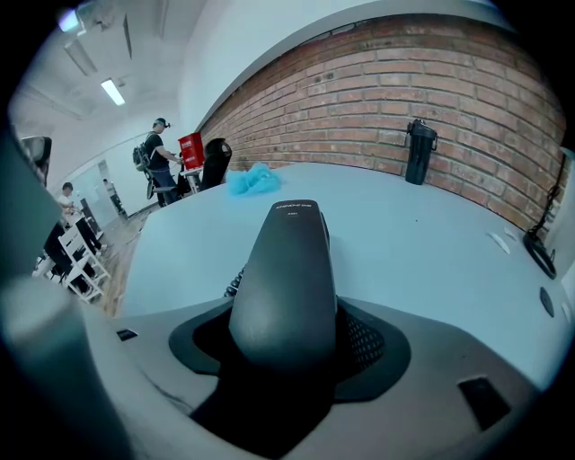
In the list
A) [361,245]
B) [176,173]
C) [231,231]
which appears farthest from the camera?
[176,173]

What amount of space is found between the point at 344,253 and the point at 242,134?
4.664 feet

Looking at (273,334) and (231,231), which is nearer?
(273,334)

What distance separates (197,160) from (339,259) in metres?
2.255

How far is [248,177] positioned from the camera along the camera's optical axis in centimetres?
35.5

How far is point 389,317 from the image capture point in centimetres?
6.1

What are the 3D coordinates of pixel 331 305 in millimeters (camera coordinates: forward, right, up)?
(74, 26, -45)

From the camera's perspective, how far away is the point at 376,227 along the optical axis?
18.3cm

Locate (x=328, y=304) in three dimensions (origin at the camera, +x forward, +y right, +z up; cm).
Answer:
(7.5, 2.4, -4.4)

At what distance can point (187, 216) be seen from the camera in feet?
0.958

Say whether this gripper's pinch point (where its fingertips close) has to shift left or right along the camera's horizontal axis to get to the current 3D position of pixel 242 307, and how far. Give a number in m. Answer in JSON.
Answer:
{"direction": "left", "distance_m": 0.022}

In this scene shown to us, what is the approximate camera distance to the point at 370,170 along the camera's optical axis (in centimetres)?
50.7

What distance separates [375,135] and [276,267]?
644mm

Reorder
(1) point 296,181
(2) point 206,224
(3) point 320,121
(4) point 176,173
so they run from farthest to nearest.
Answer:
(4) point 176,173 > (3) point 320,121 > (1) point 296,181 > (2) point 206,224

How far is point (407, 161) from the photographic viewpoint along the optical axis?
389mm

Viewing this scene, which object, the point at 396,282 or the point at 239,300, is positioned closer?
the point at 239,300

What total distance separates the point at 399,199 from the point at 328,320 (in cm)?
32.9

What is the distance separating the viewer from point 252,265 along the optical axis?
0.318 ft

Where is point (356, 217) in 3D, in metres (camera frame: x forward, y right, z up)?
(0.210, 0.111, 0.022)

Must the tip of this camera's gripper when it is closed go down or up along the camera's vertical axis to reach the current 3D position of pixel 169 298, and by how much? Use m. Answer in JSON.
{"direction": "down", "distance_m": 0.025}

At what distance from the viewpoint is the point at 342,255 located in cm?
14.9

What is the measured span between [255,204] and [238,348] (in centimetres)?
26.8

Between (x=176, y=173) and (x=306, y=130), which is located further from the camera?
(x=176, y=173)

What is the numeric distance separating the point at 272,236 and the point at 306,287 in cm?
4.8

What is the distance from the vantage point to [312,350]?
0.058 metres

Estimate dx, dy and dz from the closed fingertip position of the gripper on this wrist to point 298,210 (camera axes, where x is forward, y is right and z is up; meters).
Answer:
(0.022, 0.017, 0.072)

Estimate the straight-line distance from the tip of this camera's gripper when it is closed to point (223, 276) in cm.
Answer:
7.5
